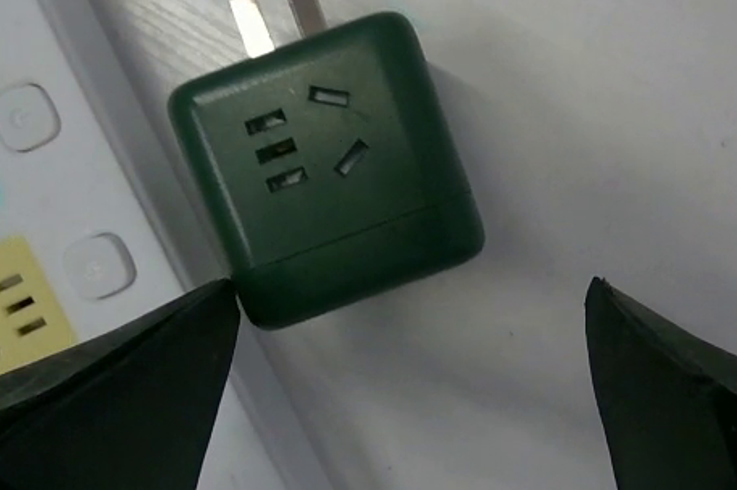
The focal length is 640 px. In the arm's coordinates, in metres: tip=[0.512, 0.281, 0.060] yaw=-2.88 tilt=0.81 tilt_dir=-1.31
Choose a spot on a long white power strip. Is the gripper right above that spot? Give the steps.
Long white power strip: pixel (36, 244)
Spot straight below the gripper: (407, 294)
Offset right in the image ~ -0.097 m
Offset up in the image ~ 0.010 m
Image right, in the arm's axes = (cos(yaw), sin(yaw)) = (cos(-2.88), sin(-2.88)) = (-0.966, -0.259)
Image up, in the arm's axes = (-sin(yaw), cos(yaw)) = (0.259, -0.966)
Move = offset right * image right + offset up * image up = -0.097 * (-0.966, -0.259) + 0.010 * (0.259, -0.966) = (0.096, 0.015) m
Target = tip + move = (0.512, 0.281) + (0.096, 0.015) = (0.608, 0.296) m
Distance to move = sqrt(0.096**2 + 0.015**2) = 0.097 m
Lined up (within 0.02 m)? 0.097 >= 0.02, so no
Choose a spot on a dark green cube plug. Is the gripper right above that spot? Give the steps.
Dark green cube plug: pixel (318, 145)
Spot straight below the gripper: (407, 294)
Offset right in the image ~ -0.019 m
Offset up in the image ~ 0.034 m
Image right, in the arm's axes = (cos(yaw), sin(yaw)) = (cos(-2.88), sin(-2.88)) = (-0.966, -0.259)
Image up, in the arm's axes = (-sin(yaw), cos(yaw)) = (0.259, -0.966)
Move = offset right * image right + offset up * image up = -0.019 * (-0.966, -0.259) + 0.034 * (0.259, -0.966) = (0.027, -0.028) m
Target = tip + move = (0.512, 0.281) + (0.027, -0.028) = (0.539, 0.253) m
Distance to move = sqrt(0.027**2 + (-0.028)**2) = 0.039 m
Lined up (within 0.02 m)? 0.039 >= 0.02, so no
